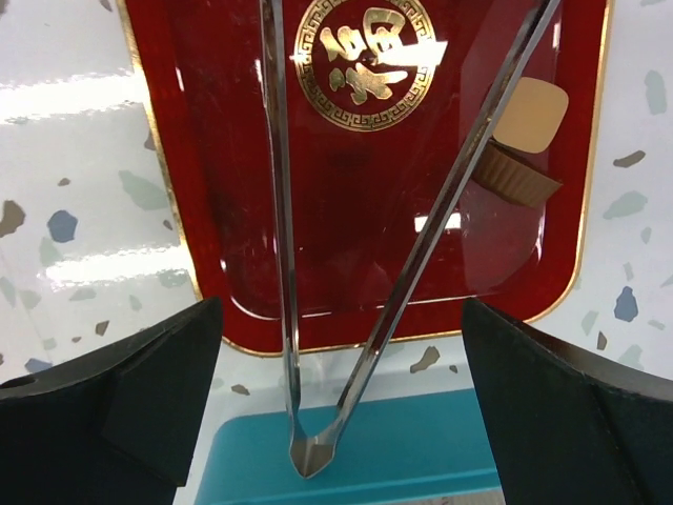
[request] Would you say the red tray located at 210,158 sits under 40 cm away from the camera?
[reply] Yes
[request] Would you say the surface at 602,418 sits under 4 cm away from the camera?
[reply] No
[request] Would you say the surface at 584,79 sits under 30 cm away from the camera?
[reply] Yes
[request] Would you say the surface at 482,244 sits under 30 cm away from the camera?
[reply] Yes
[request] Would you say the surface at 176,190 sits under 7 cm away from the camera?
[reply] No
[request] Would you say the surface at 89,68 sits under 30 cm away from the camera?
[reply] Yes
